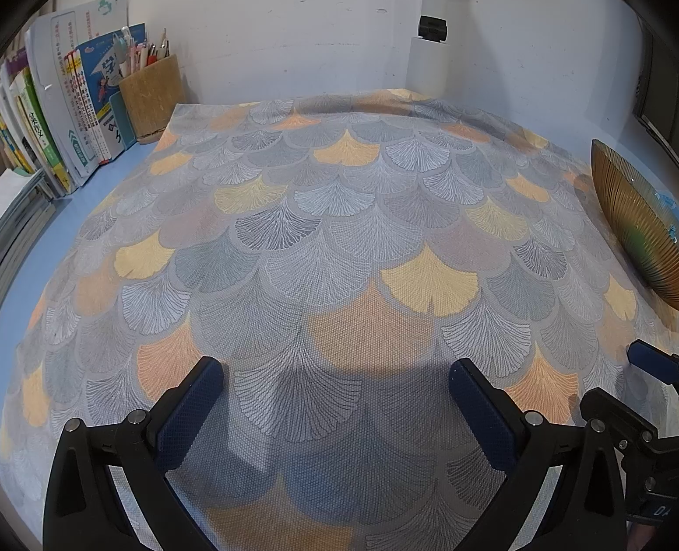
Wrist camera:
What distance separates the cork-textured cup at column 150, row 100 from the camera?
Answer:
The depth is 24.4 cm.
distance from the woven cloth at column 336, row 262 to the cork-textured cup at column 150, row 100?
Answer:
About 36.3 cm, straight-line.
How far apart are the surface at column 368, row 456 and the surface at column 304, row 108 in real space, point to point?
Answer:
It comes to 31.6 cm.
How far from the camera would you say the surface at column 368, row 456 is?
Answer:
About 8.9 cm.
Depth of the woven cloth at column 336, row 262 from the viewer?
Answer:
Maybe 14.8 cm.
Q: distance between the surface at column 251, row 265 and the surface at column 272, row 144?
Answer:
Best guess: 15.2 cm.
Which is closest to the camera between the surface at column 304, row 108 and the surface at column 251, row 265?
Answer:
The surface at column 251, row 265 is closer to the camera.
Do you think the surface at column 446, row 207 or the surface at column 185, row 171 is closer to the camera?
Answer:
The surface at column 446, row 207 is closest.
